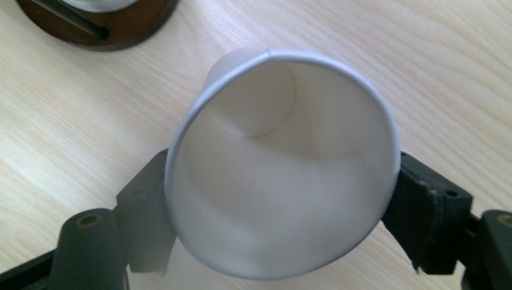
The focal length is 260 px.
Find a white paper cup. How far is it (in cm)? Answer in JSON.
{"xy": [281, 231], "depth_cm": 9.4}
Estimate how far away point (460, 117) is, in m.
0.182
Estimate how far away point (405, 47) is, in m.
0.179
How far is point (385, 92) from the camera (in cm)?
18.0
